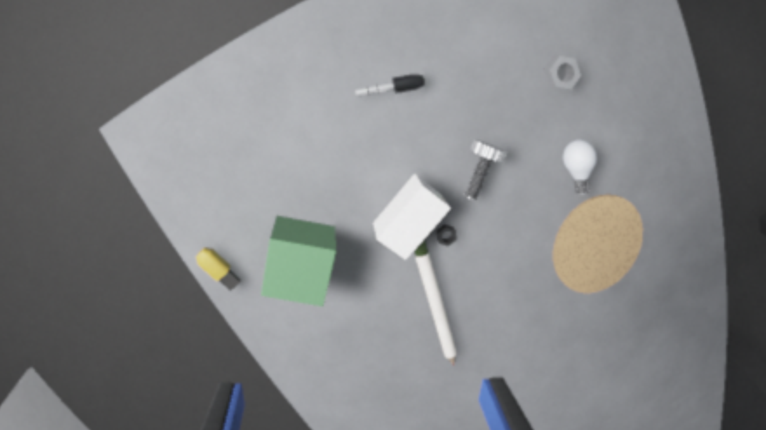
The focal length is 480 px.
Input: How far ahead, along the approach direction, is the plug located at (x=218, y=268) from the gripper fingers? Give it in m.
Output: 0.252 metres
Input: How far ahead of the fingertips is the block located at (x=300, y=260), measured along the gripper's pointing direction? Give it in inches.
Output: 8.5 inches
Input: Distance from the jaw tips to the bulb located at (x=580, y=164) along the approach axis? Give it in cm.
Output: 23.5 centimetres
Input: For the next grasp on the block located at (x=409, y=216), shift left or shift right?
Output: right
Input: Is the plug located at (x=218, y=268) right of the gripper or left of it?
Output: left
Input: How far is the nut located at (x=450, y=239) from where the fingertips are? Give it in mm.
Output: 282 millimetres
